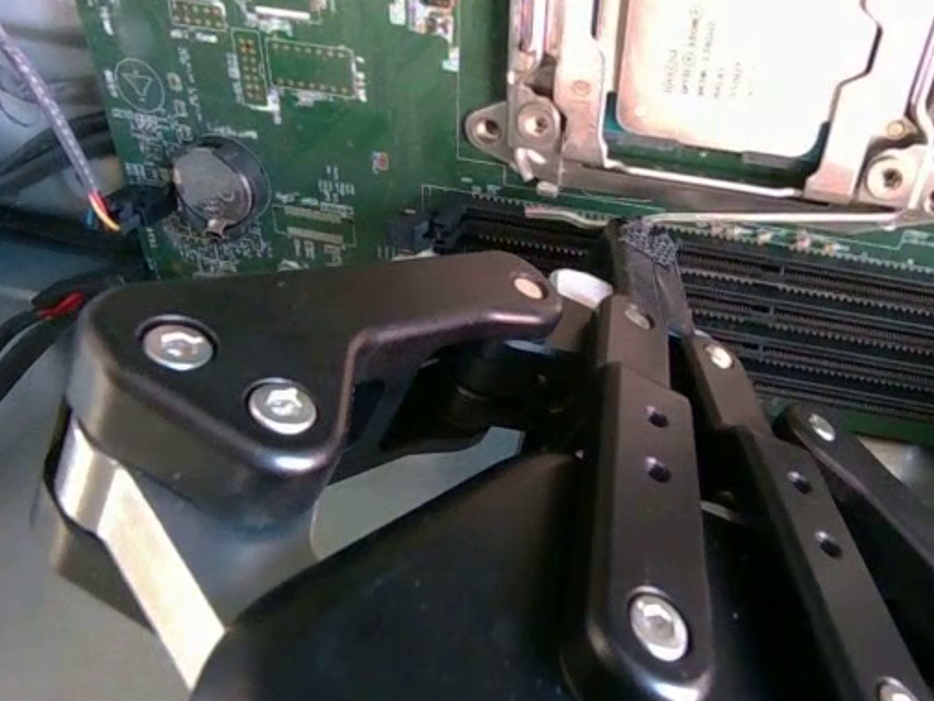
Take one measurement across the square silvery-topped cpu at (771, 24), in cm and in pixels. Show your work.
Real size ≈ 4.4 cm
Edge pixels: (626, 9), (873, 36)
Size in pixels = √((873 − 626)² + (36 − 9)²) = 248 px
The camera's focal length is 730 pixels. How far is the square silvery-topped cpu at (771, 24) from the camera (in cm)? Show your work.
Distance = focal length × real size ÷ size in pixels = 730 × 4.4 ÷ 248 = 13.0 cm
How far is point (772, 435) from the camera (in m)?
0.112
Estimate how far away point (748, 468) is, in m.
0.096
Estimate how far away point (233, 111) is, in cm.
16.8
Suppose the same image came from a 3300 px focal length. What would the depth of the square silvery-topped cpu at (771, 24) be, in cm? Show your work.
Distance = focal length × real size ÷ size in pixels = 3300 × 4.4 ÷ 248 = 58.5 cm
